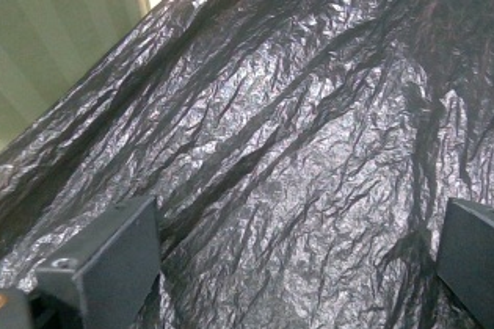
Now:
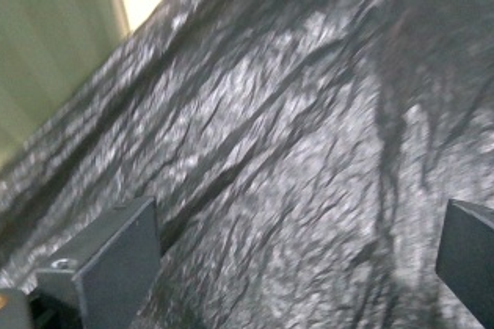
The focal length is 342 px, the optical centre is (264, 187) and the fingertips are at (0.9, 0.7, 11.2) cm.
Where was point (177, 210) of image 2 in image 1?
[193, 199]
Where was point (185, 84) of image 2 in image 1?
[204, 66]
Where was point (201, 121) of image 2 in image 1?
[220, 105]
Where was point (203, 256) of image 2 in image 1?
[218, 247]
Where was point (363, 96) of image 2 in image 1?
[394, 80]
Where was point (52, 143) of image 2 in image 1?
[63, 125]
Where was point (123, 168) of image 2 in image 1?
[136, 154]
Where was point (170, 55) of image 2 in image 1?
[189, 37]
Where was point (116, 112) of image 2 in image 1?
[132, 93]
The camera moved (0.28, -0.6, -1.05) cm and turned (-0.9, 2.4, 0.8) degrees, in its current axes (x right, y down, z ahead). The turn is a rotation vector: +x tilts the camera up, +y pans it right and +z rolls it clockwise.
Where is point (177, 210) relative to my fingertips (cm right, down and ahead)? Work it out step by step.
Match in image 1: (193, 199)
Lens distortion: small
With the camera's turn undone = (193, 199) rotated by (0.9, -2.4, -0.8) degrees = (178, 195)
Disparity in y = 195 − 210 = -15 px
Pixels from centre = 195 − 187 = 8 px
Depth = (focal length × move down − pixels from centre × move ahead) / disparity = (342 × (-0.6) − 8 × (-1.05)) / (-15) = (-205.2 − (-8.4)) / (-15) = -196.8 / (-15) = 13.1 cm
Right of the camera = (x − centre x) × depth / focal length = (177 − 264) × 13.1 / 342 = -3.3 cm
Down from the camera = (y − centre y) × depth / focal length = (210 − 187) × 13.1 / 342 = 0.9 cm
From the fingertips = (right, down, depth) − fingertips = (-3.3, 0.9, 13.1) − (0.9, 0.7, 11.2) = (-4.2, 0.2, 1.9) cm
Between the fingers? no
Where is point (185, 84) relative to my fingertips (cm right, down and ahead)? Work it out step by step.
Match in image 1: (204, 66)
Lens distortion: small
With the camera's turn undone = (204, 66) rotated by (0.9, -2.4, -0.8) degrees = (187, 60)
Disparity in y = 60 − 84 = -24 px
Pixels from centre = 60 − 187 = -127 px
Depth = (focal length × move down − pixels from centre × move ahead) / disparity = (342 × (-0.6) − (-127) × (-1.05)) / (-24) = (-205.2 − 133.35) / (-24) = -338.55 / (-24) = 14.1 cm
Right of the camera = (x − centre x) × depth / focal length = (185 − 264) × 14.1 / 342 = -3.3 cm
Down from the camera = (y − centre y) × depth / focal length = (84 − 187) × 14.1 / 342 = -4.2 cm
From the fingertips = (right, down, depth) − fingertips = (-3.3, -4.2, 14.1) − (0.9, 0.7, 11.2) = (-4.2, -4.9, 2.9) cm
Between the fingers? no
